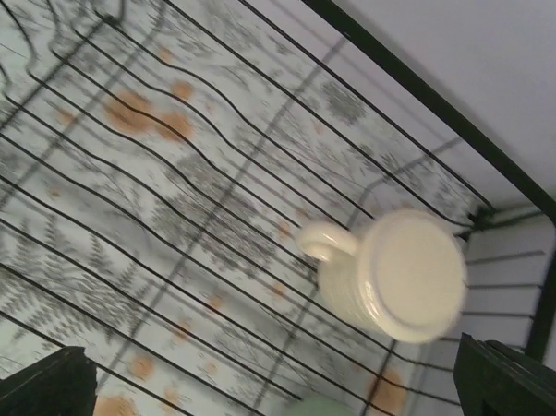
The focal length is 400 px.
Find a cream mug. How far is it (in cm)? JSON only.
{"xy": [392, 271], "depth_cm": 29.6}
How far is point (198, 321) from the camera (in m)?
0.347
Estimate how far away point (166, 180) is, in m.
0.358
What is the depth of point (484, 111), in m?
0.380
